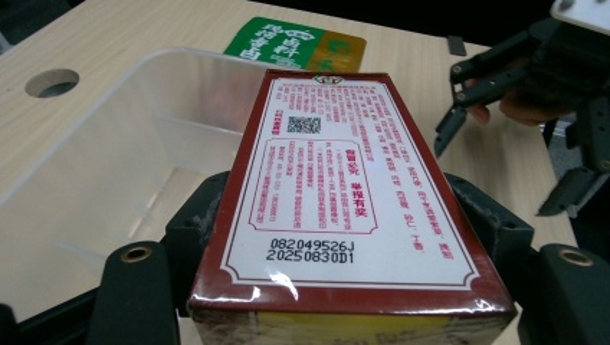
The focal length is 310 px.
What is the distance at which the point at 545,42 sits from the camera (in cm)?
21.1

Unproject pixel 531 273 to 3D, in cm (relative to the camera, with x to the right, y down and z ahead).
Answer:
(4.7, 2.1, 6.5)

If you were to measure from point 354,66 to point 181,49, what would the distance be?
0.215m

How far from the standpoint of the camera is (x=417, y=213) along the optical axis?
72 millimetres

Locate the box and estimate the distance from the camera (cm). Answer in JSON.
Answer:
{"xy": [338, 194], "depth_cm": 7.5}

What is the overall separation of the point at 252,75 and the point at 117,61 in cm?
22.8

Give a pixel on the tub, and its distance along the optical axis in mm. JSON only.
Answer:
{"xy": [108, 151], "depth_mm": 196}

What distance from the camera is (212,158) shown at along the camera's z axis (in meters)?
0.246

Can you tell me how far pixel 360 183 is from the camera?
79 mm

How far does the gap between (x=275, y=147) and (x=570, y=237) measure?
0.292 metres

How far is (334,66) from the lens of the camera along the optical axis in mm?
368

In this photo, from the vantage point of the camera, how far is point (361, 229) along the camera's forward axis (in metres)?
0.068

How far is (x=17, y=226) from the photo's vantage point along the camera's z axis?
151 mm

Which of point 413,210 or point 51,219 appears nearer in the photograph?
point 413,210

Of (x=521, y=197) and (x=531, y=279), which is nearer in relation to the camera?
(x=531, y=279)

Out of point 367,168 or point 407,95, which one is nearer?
point 367,168

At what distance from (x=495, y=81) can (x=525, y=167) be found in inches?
4.95

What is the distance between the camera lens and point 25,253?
0.158m

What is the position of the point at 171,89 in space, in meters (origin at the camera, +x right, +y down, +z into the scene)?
(-0.100, -0.063, 0.234)
